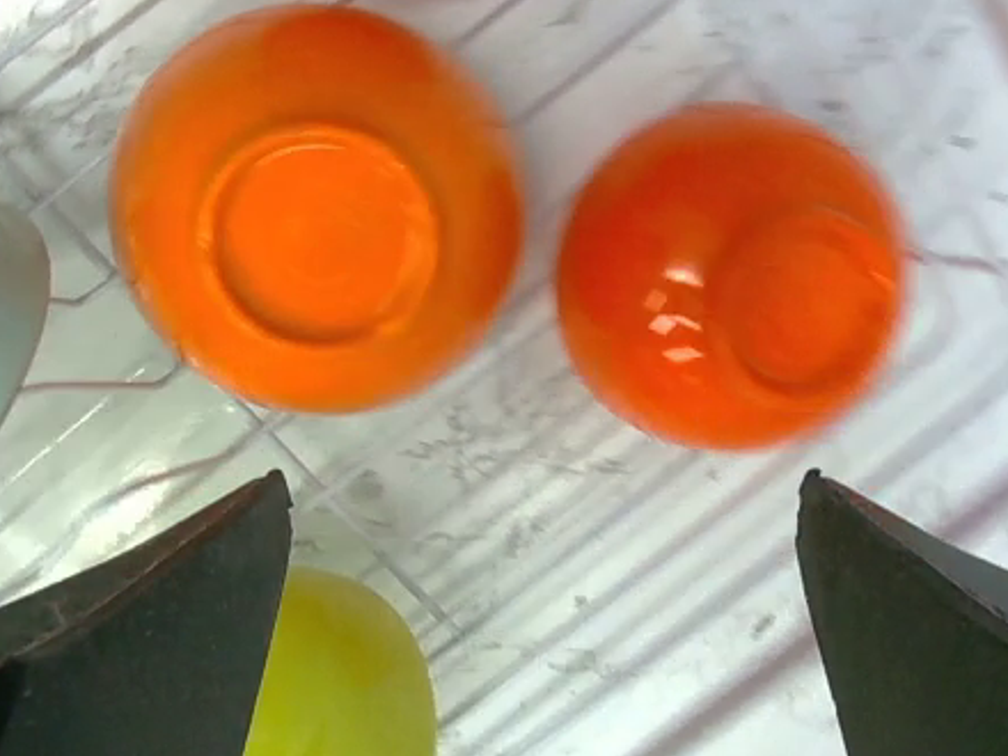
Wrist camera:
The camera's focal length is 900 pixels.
the orange bowl located at (315, 198) breadth - 4.1 inches.
